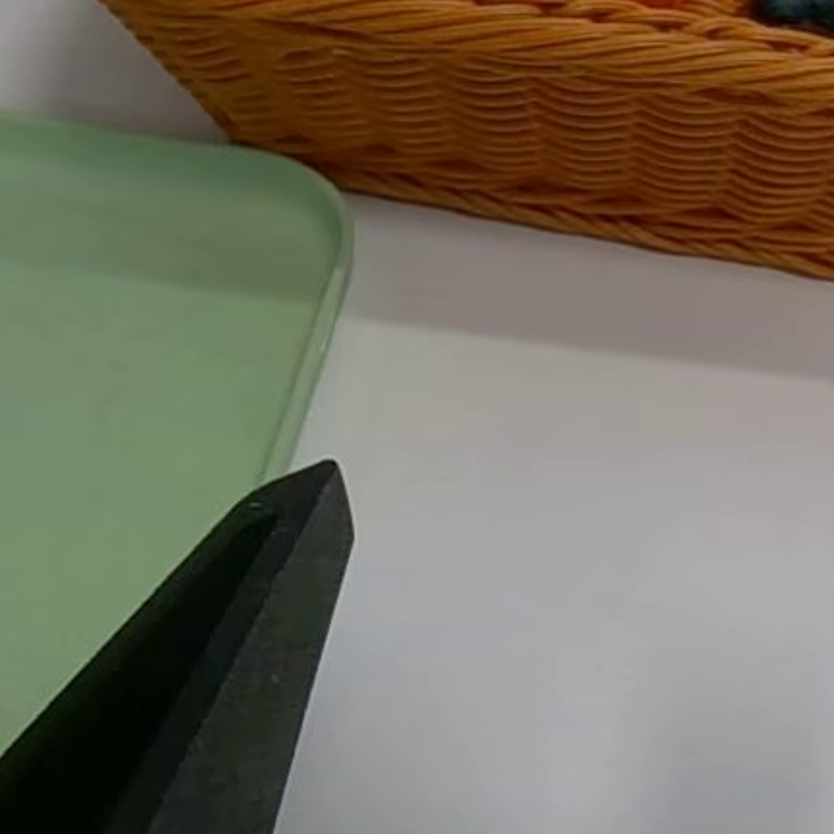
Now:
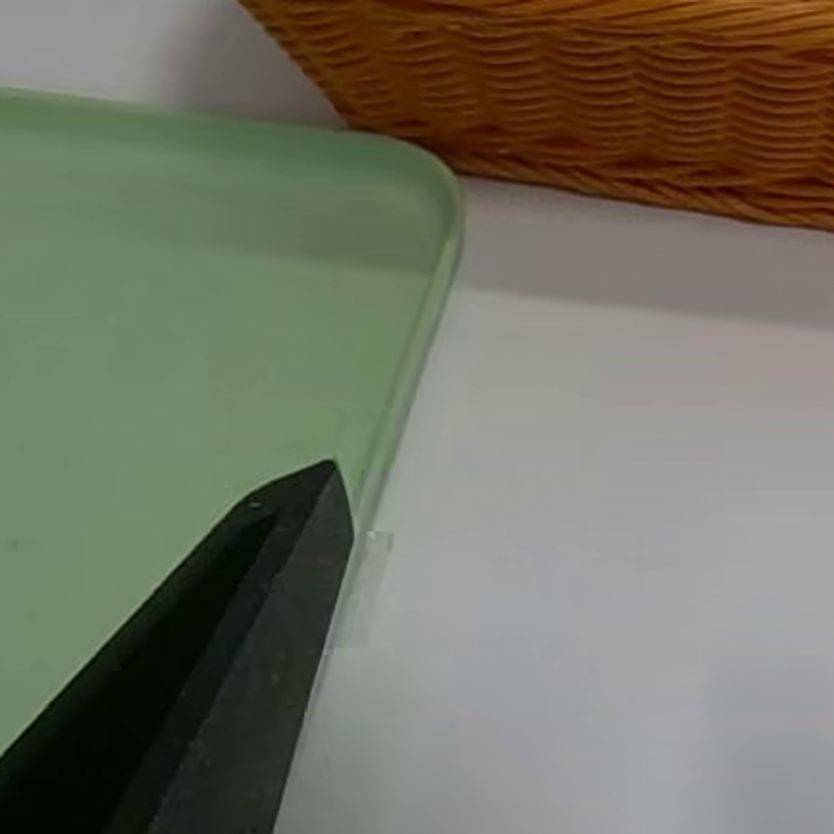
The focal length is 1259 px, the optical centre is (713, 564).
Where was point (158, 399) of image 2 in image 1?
[20, 437]
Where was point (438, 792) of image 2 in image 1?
out of view
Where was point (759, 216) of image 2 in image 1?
[663, 245]
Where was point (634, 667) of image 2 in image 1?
[530, 730]
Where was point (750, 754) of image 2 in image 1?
[649, 823]
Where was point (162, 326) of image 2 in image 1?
[25, 355]
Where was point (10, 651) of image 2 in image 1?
out of view
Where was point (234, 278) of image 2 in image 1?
[104, 303]
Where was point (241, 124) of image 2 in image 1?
[113, 135]
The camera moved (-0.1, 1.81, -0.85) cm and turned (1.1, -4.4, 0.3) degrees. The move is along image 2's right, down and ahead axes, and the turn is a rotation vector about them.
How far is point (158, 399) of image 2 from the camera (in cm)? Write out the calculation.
In image 1: (20, 437)
Lens distortion: small
Corrected for the turn = (20, 437) rotated by (-1.1, 4.4, -0.3) degrees = (142, 469)
Disparity in y = 469 − 399 = 70 px
Pixels from centre = 469 − 564 = -95 px
Depth = (focal length × move down − pixels from centre × move ahead) ÷ disparity = (1259 × 1.81 − (-95) × (-0.85)) ÷ 70 = (2278.79 − 80.75) ÷ 70 = 2198.04 ÷ 70 = 31.4 cm
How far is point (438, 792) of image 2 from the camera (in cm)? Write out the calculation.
In image 1: out of view, so can't triangulate
Estimated depth ≈ 25.5 cm
